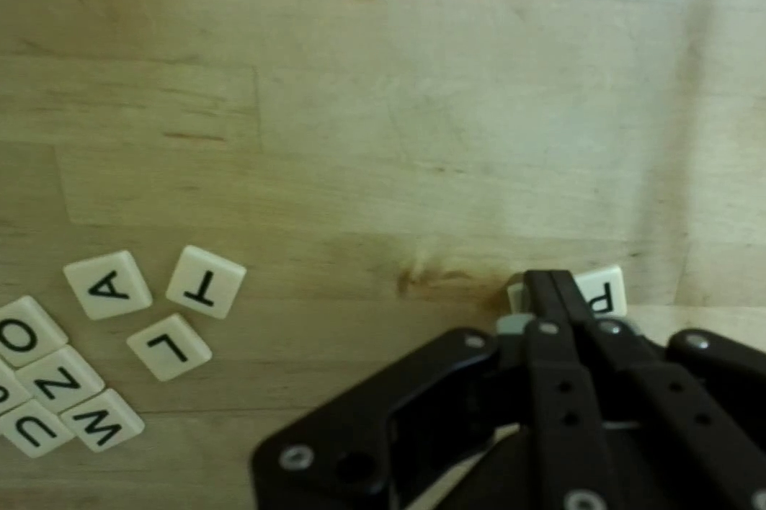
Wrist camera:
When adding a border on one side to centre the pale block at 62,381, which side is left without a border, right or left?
Right.
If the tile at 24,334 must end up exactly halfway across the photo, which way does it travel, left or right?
Right.
